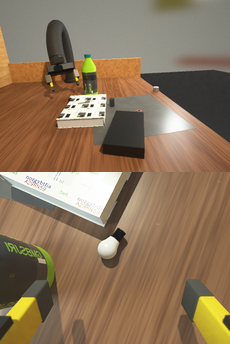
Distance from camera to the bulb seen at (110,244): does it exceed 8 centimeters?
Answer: yes
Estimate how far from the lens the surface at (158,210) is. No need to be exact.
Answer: roughly 17 centimeters
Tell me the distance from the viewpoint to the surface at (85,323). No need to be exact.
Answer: roughly 16 centimeters
